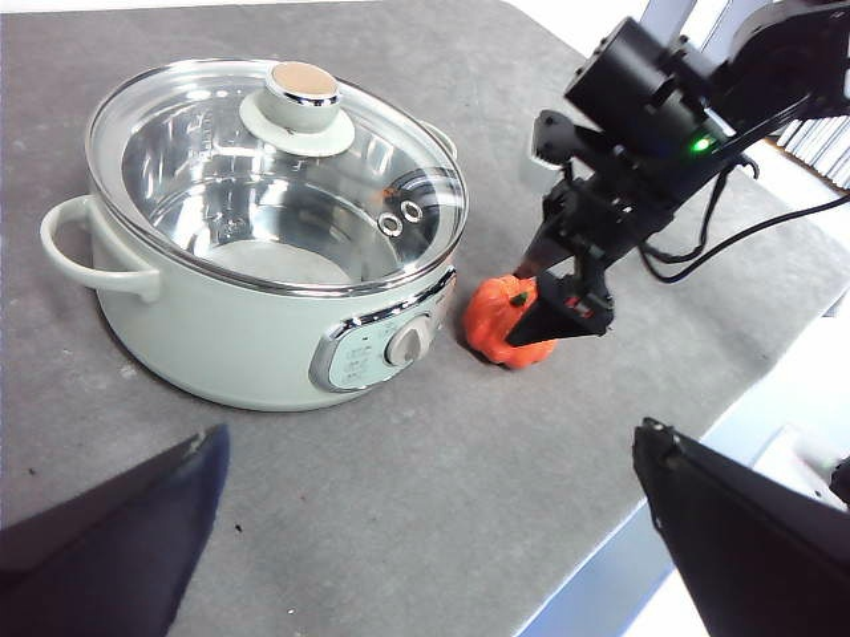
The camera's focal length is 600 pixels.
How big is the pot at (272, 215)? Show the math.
True size ≈ 23.4 cm
Edge pixels: (86, 149), (441, 320)
Size in the image = √((441 − 86)² + (320 − 149)²) = 394 px
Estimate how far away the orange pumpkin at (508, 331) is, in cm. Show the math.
True size ≈ 8.0 cm
Edge pixels: (489, 278), (521, 367)
Size in the image = √((521 − 489)² + (367 − 278)²) = 95 px
Depth = focal length × true size / size in the image = 600 × 8.0 / 95 = 50.5 cm
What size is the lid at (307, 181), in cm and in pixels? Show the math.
True size ≈ 23.5 cm
Edge pixels: (89, 130), (464, 219)
Size in the image = √((464 − 89)² + (219 − 130)²) = 385 px
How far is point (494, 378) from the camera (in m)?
0.51
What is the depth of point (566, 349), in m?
0.56
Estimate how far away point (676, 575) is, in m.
0.43
